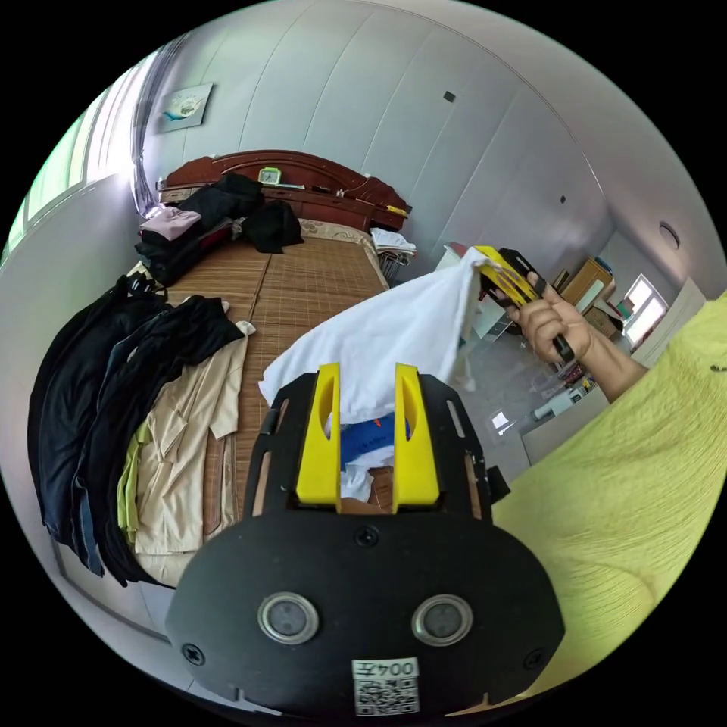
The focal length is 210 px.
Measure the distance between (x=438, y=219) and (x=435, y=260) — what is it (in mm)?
574

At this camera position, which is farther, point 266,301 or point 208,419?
point 266,301

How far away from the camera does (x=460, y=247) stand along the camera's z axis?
7.328 feet

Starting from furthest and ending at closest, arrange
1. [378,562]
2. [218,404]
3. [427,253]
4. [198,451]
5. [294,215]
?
[427,253] > [294,215] > [218,404] > [198,451] > [378,562]

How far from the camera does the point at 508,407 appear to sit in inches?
82.00

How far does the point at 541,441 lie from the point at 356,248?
8.331 ft

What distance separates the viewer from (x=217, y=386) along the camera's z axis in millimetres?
611

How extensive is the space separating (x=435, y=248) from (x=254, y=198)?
2.177m

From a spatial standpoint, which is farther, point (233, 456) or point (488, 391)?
point (488, 391)

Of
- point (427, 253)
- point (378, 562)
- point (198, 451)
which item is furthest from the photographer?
point (427, 253)

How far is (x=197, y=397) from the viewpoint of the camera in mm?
545

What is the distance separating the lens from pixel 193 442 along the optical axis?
1.582 ft

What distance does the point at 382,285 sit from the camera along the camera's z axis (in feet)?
4.747

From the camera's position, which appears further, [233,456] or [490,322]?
[490,322]

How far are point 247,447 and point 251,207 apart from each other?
5.351 feet

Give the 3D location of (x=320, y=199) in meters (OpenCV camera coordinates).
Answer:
(-0.432, -1.586, 1.577)

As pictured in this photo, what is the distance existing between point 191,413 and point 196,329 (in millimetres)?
352

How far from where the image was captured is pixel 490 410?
6.406ft

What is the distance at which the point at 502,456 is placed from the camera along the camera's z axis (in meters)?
1.639

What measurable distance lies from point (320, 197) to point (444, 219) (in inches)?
59.58

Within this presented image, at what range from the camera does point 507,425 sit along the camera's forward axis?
1.906m

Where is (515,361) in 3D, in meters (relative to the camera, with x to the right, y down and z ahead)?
(2.265, -0.139, 2.794)

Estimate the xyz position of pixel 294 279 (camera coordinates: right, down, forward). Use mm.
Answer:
(-433, -549, 1168)
